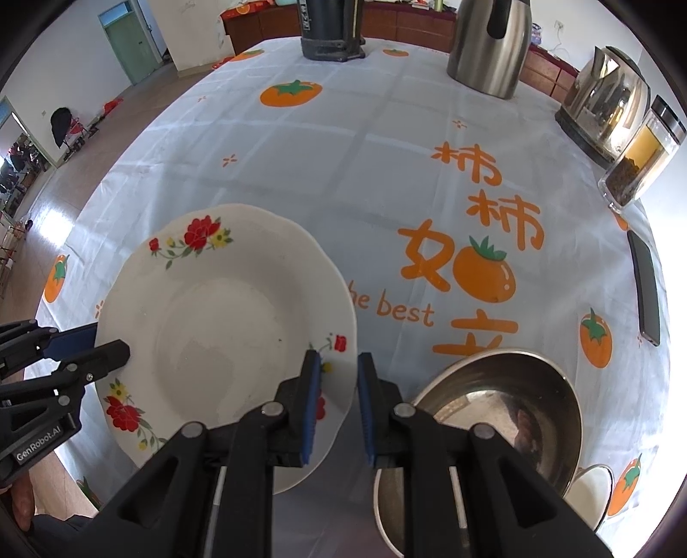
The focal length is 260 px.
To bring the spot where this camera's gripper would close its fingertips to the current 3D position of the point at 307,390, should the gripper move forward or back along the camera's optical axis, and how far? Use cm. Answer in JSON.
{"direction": "back", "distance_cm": 4.0}

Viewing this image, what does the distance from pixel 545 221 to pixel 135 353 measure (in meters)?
0.372

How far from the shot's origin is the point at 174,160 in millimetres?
260

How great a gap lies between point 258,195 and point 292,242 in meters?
0.110

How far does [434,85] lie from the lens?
0.290m

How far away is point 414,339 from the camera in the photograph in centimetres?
17.0

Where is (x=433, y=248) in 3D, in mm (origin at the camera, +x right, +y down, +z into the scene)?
(76, -35, 192)

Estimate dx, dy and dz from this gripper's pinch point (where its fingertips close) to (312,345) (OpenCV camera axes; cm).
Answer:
(-1.3, -1.0, 0.5)

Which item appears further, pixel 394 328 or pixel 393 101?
pixel 393 101

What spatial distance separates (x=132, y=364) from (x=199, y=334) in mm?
57

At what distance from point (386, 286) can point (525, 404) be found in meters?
0.124

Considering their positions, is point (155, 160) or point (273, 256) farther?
point (155, 160)

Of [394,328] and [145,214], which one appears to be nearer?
[394,328]

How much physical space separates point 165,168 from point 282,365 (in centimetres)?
29.7

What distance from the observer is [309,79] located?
12.06 inches

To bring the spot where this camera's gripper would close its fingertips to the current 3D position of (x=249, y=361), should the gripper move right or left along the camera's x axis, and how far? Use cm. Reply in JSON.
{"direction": "left", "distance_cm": 5.2}

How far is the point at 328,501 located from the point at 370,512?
30 millimetres

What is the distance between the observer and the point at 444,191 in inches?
8.32

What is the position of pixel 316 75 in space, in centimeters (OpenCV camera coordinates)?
(-3.2, -34.8, 31.2)

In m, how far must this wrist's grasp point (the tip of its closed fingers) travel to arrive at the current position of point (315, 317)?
0.028

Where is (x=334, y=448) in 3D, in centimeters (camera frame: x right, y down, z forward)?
(-0.1, 10.0, 14.9)

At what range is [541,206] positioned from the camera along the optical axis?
0.666ft

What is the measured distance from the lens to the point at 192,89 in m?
0.354

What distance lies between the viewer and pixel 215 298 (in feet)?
0.518

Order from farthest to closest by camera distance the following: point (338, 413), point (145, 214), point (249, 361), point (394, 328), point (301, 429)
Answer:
1. point (145, 214)
2. point (394, 328)
3. point (249, 361)
4. point (338, 413)
5. point (301, 429)

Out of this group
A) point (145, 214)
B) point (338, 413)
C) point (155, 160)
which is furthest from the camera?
point (155, 160)

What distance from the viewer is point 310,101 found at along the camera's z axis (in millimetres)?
278
